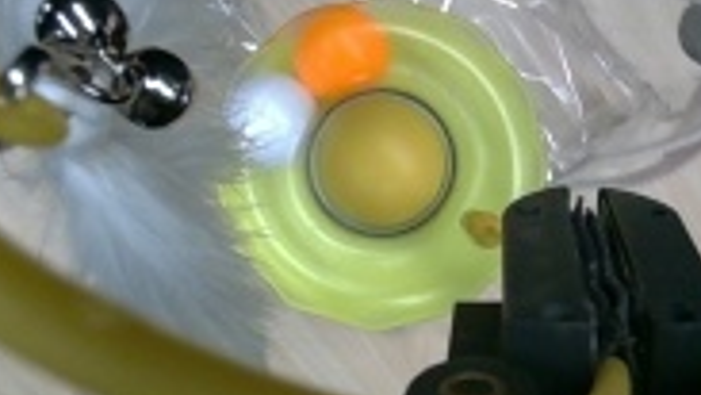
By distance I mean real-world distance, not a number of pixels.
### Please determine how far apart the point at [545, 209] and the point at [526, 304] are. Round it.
0.03 metres.

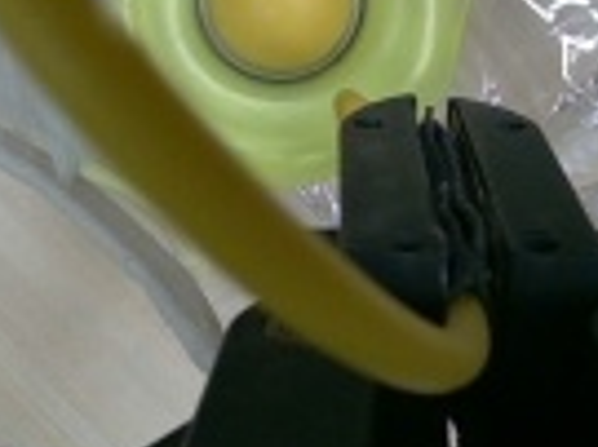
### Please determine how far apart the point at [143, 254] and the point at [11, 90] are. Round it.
0.07 metres.

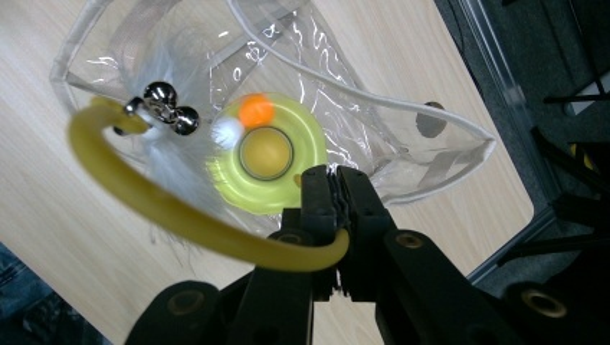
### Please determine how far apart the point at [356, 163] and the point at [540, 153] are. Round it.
1.22 metres.

